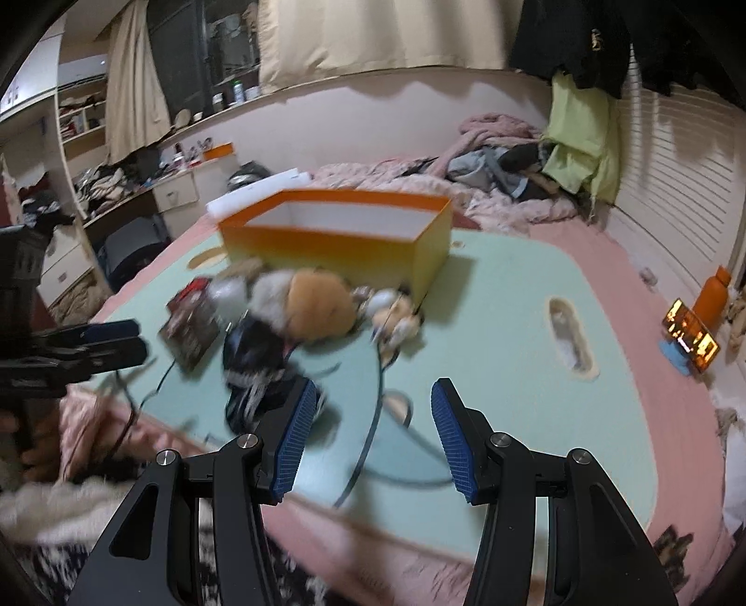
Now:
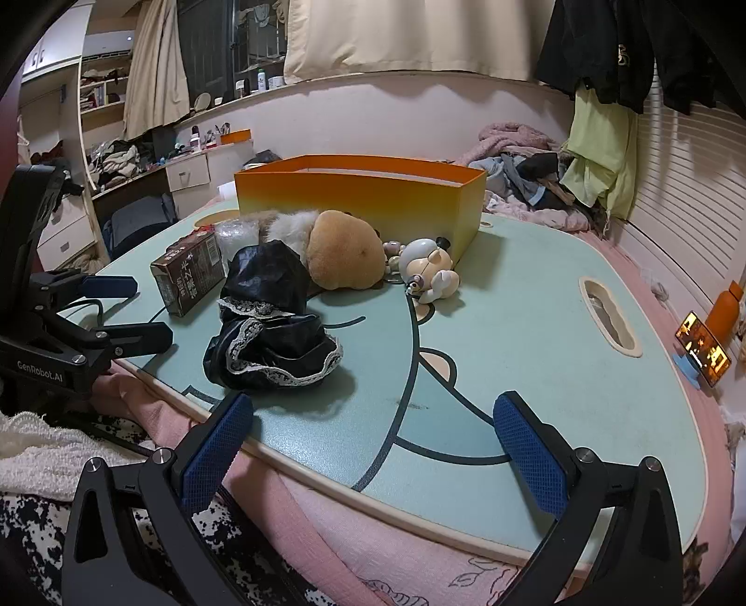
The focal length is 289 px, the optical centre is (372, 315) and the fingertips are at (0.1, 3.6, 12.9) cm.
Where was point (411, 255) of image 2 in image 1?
[376, 306]
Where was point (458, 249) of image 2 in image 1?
[422, 288]
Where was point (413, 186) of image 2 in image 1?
[373, 242]
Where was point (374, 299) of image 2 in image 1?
[347, 346]
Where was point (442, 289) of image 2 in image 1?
[401, 339]
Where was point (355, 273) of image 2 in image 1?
[328, 329]
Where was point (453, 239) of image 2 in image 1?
[414, 286]
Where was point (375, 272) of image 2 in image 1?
[345, 324]
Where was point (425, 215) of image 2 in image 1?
[388, 263]
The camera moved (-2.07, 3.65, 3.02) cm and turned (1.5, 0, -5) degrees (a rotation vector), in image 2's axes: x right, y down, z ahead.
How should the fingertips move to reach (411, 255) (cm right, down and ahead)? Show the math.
In image 1: (376, 306)
Lens distortion: small
Without the rotation = (376, 306) rotated by (-1.5, 0, 5) degrees = (376, 314)
Disparity in y = 314 - 255 = 59 px
Pixels from centre = 314 - 315 = -1 px
Depth = (focal length · move down - pixels from centre · move ahead) / disparity = (289 · 3.65 - (-1) · 3.02) / 59 = (1054.85 - (-3.02)) / 59 = 1057.87 / 59 = 17.9 cm
Right of the camera = (x - centre x) · depth / focal length = (411 - 372) · 17.9 / 289 = 2.4 cm
Down from the camera = (y - centre y) · depth / focal length = (255 - 315) · 17.9 / 289 = -3.7 cm
Offset = (right, down, depth) - fingertips = (2.4, -3.7, 17.9) - (0.1, 3.6, 12.9) = (2.3, -7.3, 5.0) cm
Would closing now pinch that exact spot? no
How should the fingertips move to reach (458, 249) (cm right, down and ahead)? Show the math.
In image 1: (422, 288)
Lens distortion: small
Without the rotation = (422, 288) rotated by (-1.5, 0, 5) degrees = (424, 300)
Disparity in y = 300 - 249 = 51 px
Pixels from centre = 300 - 315 = -15 px
Depth = (focal length · move down - pixels from centre · move ahead) / disparity = (289 · 3.65 - (-15) · 3.02) / 51 = (1054.85 - (-45.3)) / 51 = 1100.15 / 51 = 21.6 cm
Right of the camera ≈ 6.7 cm
Down from the camera ≈ -5.2 cm
Offset = (right, down, depth) - fingertips = (6.7, -5.2, 21.6) - (0.1, 3.6, 12.9) = (6.6, -8.8, 8.7) cm
Would closing now pinch that exact spot? no
